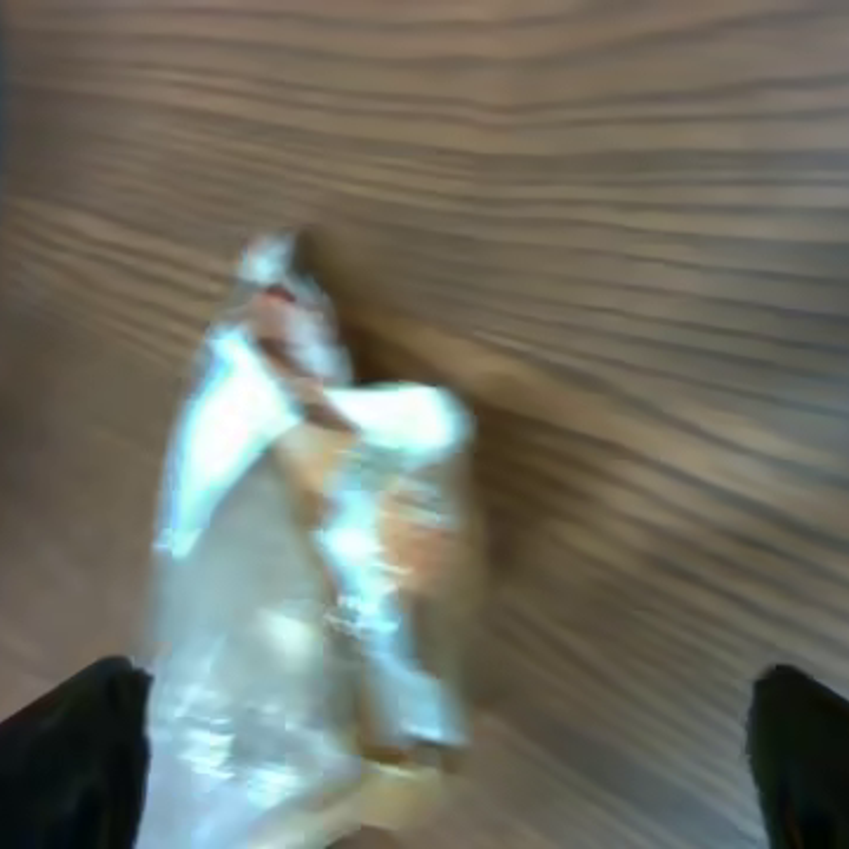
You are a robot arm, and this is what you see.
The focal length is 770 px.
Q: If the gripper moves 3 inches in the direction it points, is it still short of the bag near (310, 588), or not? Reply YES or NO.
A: NO
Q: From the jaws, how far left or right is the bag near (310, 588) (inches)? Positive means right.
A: -1.3
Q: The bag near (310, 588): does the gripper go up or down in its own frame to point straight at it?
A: down
